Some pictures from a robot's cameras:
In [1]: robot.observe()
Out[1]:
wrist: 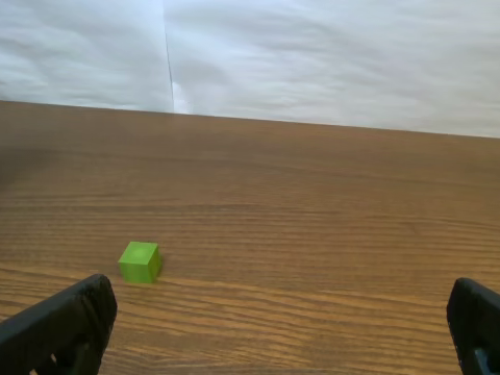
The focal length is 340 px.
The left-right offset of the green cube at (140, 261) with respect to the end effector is 12.7 cm to the left.
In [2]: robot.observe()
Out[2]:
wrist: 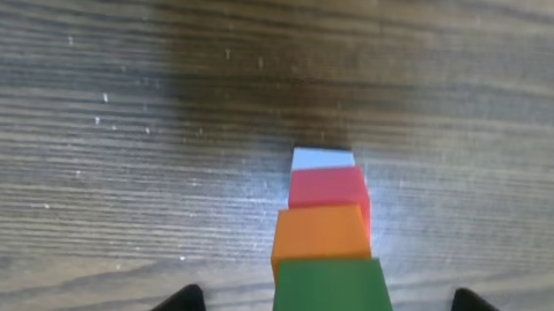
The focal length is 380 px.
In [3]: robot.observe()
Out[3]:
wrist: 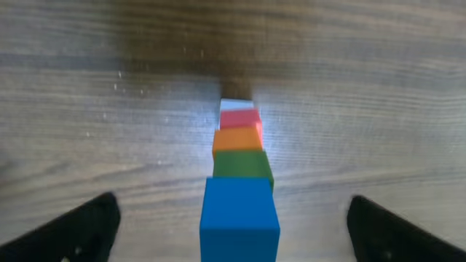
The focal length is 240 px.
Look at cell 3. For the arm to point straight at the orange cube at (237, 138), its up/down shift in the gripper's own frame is 1.0 cm up.
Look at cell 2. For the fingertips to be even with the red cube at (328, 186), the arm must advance 4.1 cm.
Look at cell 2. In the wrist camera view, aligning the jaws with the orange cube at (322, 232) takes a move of 0.2 cm to the left and 1.4 cm up.
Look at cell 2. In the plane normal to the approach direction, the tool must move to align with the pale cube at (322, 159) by 0.3 cm to the left and 0.9 cm up.
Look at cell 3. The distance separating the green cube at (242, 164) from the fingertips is 2.1 cm.
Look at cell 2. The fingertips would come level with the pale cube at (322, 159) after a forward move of 7.6 cm.
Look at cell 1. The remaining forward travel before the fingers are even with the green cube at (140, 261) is 15.9 cm.
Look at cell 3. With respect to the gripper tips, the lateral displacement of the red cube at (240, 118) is 0.4 cm to the right.
